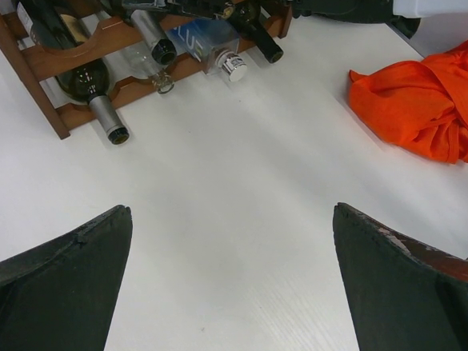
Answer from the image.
From the camera's perspective, if the gripper moves sideways to knock the dark wine bottle at (144, 23) aside, is the gripper side closest to the dark wine bottle at (144, 23) its right or left?
[A] right
[B] left
B

Would cropping away the right half of the photo leave the dark wine bottle at (144, 23) in it?
[A] yes
[B] no
A

With col = 1 - int(2 * x / width), which index would the reddish-brown rack at (38, 63) get, column 1 or column 0?
[A] column 1
[B] column 0
A

